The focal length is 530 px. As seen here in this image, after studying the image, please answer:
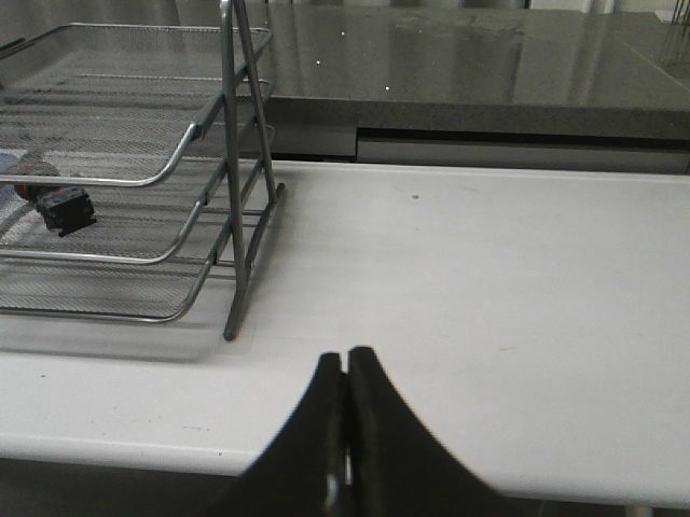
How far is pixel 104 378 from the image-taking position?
44.3 cm

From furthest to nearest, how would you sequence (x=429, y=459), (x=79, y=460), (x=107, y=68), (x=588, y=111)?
(x=588, y=111)
(x=107, y=68)
(x=79, y=460)
(x=429, y=459)

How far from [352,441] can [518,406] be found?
0.370m

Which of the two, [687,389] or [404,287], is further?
[404,287]

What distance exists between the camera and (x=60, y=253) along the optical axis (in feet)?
1.332

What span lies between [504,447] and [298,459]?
363 mm

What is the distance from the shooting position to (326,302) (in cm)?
52.3

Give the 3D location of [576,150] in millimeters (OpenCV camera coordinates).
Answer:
(322, -132, 734)

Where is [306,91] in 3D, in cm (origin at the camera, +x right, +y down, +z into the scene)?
(-4.8, -21.5, 73.8)

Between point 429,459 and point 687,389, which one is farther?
point 687,389

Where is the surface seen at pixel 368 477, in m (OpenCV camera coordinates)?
(0.004, 0.031, 0.071)

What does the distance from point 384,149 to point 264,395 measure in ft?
1.435

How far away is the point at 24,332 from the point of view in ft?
1.600

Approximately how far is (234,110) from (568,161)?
0.501m

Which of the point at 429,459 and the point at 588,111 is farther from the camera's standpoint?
the point at 588,111

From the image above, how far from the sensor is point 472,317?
506 millimetres

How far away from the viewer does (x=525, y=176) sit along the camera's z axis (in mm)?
740

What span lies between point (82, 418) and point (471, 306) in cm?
35.1

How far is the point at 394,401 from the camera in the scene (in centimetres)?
8.9

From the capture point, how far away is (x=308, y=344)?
1.564ft

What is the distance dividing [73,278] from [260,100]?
0.261 meters

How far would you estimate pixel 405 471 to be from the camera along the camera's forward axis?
0.069 meters

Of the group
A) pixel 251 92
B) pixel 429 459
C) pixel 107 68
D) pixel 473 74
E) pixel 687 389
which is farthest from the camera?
pixel 473 74
